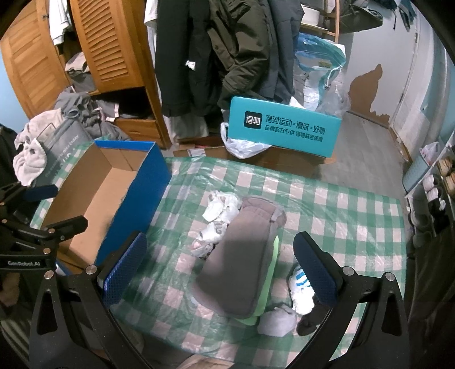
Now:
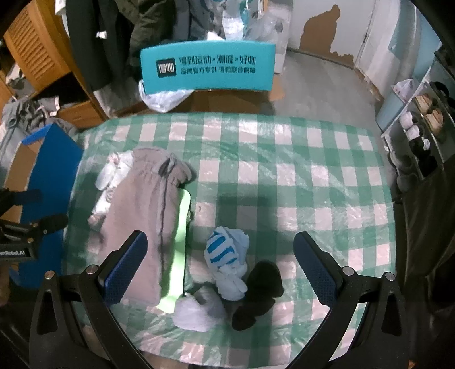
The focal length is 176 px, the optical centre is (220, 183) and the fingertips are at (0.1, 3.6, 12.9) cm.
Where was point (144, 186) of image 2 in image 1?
[257, 227]
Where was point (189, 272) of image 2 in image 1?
[270, 294]
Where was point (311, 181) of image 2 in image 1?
[356, 236]
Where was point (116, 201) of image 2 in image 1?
[232, 236]
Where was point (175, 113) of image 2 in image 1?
[269, 169]
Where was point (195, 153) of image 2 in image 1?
[283, 206]
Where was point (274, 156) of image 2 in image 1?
[335, 216]
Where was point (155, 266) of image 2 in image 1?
[258, 288]
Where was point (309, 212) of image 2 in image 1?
[352, 258]
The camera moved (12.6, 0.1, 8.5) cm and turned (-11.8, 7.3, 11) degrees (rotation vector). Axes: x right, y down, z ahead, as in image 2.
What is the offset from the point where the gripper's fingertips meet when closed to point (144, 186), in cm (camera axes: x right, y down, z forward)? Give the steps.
Same point in image 1: (257, 227)
Lens distortion: too large to triangulate
Depth ≈ 20.6 cm
Right of the camera ≈ -9.6 cm
Down from the camera ≈ 0.3 cm
From the fingertips = (right, down, depth) - fingertips = (-9.6, 0.3, 20.6) - (0.1, 3.6, 12.9) = (-9.7, -3.3, 7.7) cm
Would the fingertips close on that exact spot? no
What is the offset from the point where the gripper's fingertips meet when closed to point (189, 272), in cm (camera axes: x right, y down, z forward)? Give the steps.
Same point in image 1: (270, 294)
Lens distortion: too large to triangulate
Depth ≈ 21.3 cm
Right of the camera ≈ -4.1 cm
Down from the camera ≈ 12.0 cm
From the fingertips = (right, down, depth) - fingertips = (-4.1, 12.0, 21.3) - (0.1, 3.6, 12.9) = (-4.2, 8.4, 8.4) cm
Would the fingertips close on that exact spot? no
